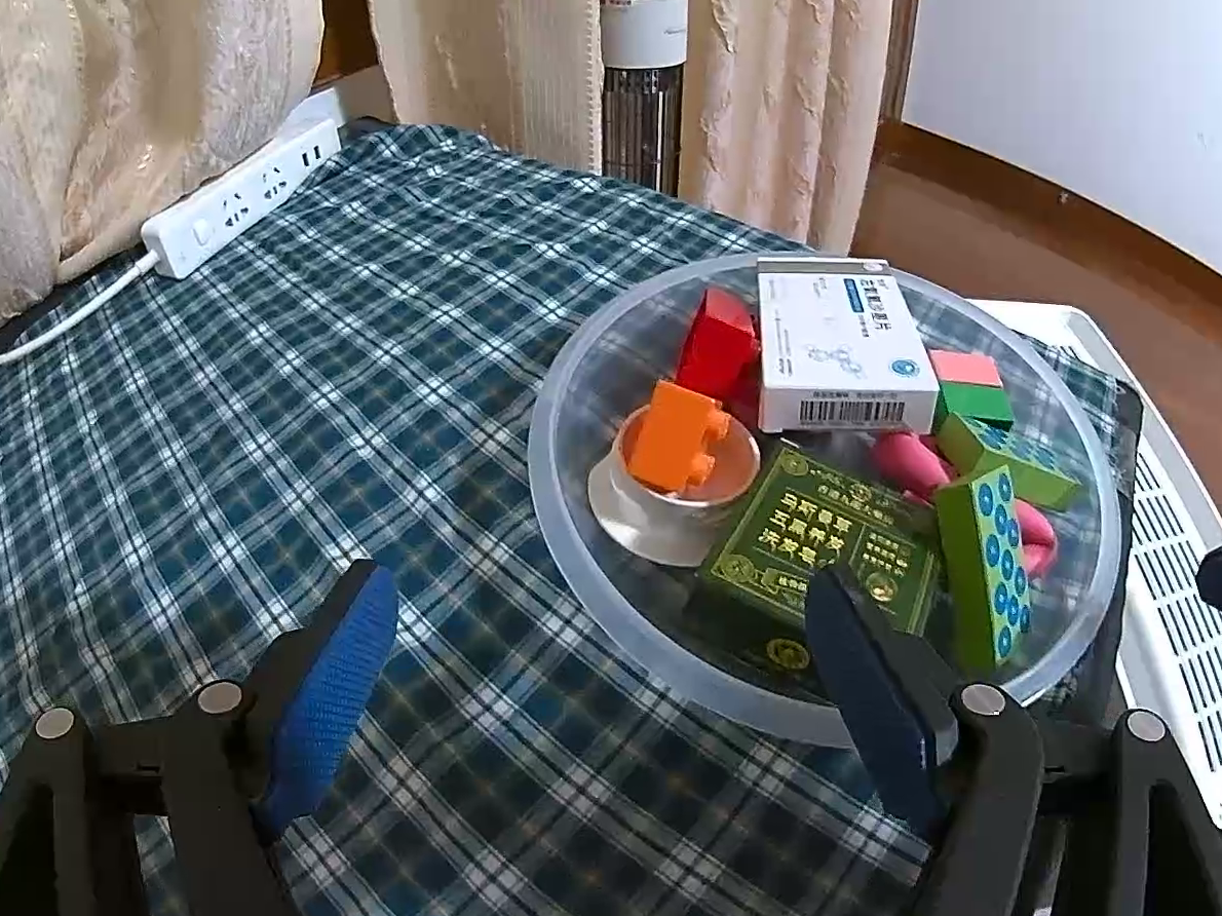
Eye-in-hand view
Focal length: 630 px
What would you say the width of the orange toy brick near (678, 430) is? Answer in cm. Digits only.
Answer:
2.5
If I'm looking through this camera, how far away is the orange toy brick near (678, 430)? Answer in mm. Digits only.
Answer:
202
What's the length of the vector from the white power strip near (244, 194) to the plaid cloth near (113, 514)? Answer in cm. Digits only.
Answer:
26.8
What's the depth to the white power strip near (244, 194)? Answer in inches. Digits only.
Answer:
15.6
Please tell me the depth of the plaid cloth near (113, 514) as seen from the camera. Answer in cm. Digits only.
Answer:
22.5
